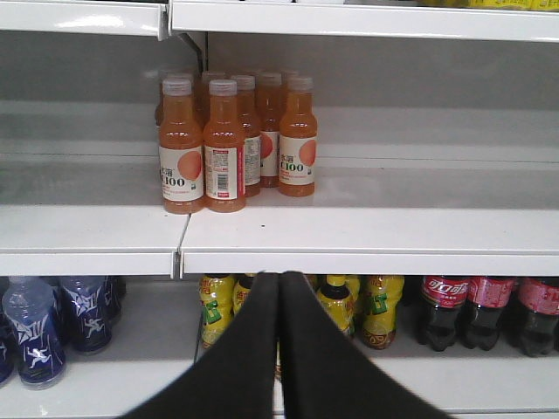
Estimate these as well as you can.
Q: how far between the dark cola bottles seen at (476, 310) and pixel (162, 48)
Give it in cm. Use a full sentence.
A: A string stretched from the dark cola bottles seen at (476, 310) to pixel (162, 48) would measure 75.4 centimeters.
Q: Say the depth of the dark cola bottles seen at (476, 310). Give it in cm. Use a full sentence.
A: The dark cola bottles seen at (476, 310) has a depth from the camera of 80.4 centimeters.
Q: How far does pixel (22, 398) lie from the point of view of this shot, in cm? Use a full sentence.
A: The estimated depth of pixel (22, 398) from the camera is 70.2 centimeters.
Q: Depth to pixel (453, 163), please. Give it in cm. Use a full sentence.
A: The z-distance from the camera to pixel (453, 163) is 90.8 centimeters.
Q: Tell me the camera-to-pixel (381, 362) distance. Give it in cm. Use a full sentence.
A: The range from the camera to pixel (381, 362) is 80.2 centimeters.
